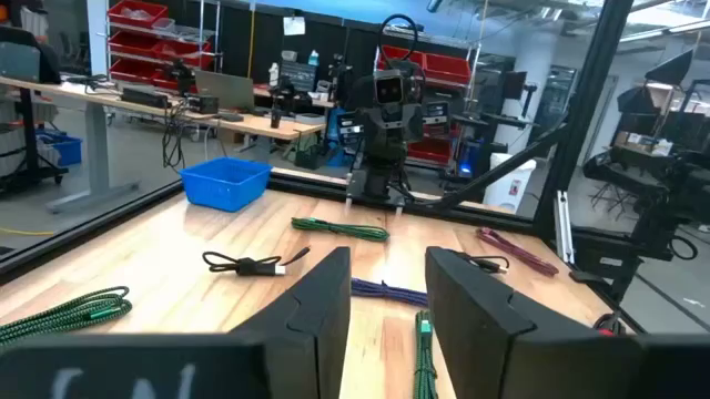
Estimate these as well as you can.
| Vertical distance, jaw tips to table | 20.2 cm. |
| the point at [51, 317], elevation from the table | 1.9 cm. |
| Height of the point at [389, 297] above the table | 0.0 cm. |
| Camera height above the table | 25.5 cm. |
